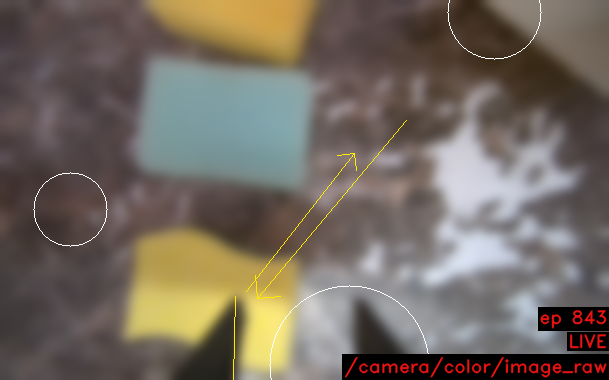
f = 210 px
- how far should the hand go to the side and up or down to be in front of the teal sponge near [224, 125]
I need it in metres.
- 0.047 m left and 0.061 m up
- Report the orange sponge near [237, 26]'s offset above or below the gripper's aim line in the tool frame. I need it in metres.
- 0.114 m up
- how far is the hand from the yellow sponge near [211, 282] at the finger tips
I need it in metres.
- about 0.071 m
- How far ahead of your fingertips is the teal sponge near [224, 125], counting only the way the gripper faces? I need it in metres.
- about 0.076 m
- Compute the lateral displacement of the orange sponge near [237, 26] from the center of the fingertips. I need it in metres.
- 0.038 m left
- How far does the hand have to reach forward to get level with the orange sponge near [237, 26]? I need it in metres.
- about 0.103 m
